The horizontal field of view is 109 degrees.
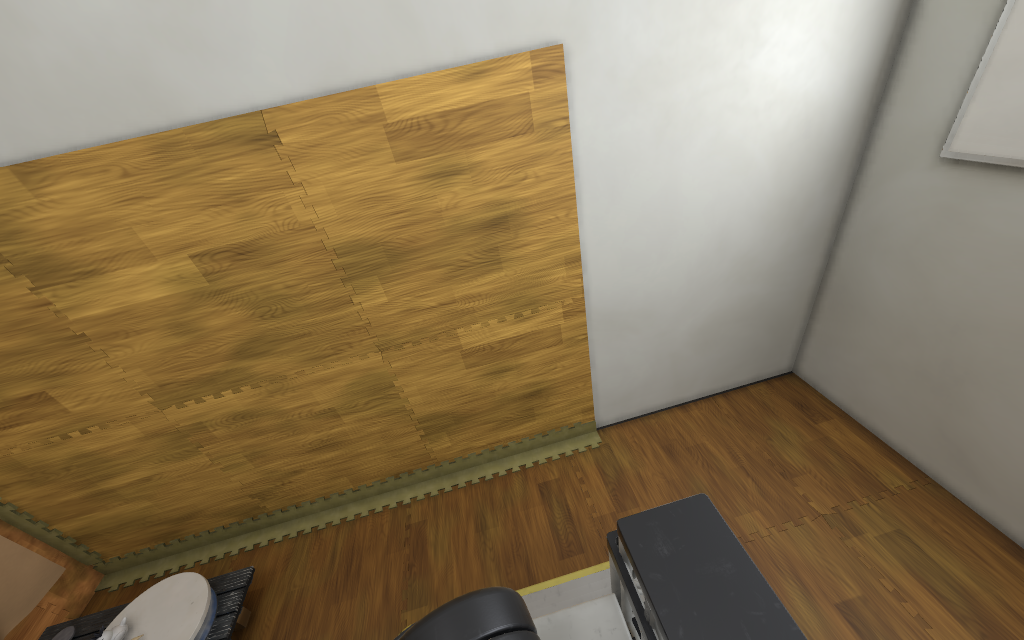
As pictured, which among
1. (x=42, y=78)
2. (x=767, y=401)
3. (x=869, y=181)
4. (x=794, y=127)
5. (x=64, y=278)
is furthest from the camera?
(x=767, y=401)

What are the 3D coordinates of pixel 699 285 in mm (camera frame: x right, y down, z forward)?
(583, -107, 1135)

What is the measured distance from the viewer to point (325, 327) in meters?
0.951

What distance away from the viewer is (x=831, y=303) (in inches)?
47.71

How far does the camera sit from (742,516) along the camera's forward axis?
41.74 inches

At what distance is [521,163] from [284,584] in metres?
1.424

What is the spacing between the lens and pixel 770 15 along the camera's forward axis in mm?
785

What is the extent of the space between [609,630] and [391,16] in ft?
3.508

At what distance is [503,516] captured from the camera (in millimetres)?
1188

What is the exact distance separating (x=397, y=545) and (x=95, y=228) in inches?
43.90

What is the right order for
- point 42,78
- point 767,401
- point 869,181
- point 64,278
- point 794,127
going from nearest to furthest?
point 42,78, point 64,278, point 794,127, point 869,181, point 767,401

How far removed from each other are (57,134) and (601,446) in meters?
1.552

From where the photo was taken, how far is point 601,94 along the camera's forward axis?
801 mm

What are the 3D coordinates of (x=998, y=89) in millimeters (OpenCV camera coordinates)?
(960, -455, 720)

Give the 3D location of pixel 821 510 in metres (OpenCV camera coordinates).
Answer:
(0.878, 0.540, 1.036)

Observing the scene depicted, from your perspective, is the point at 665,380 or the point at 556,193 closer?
the point at 556,193

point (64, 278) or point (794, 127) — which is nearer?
point (64, 278)

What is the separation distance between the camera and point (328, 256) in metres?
0.858

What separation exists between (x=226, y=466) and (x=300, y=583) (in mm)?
429

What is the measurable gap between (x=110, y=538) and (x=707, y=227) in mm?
2109

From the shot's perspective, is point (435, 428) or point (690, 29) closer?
point (690, 29)

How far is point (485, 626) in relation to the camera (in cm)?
31.9

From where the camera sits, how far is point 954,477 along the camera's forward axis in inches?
39.14
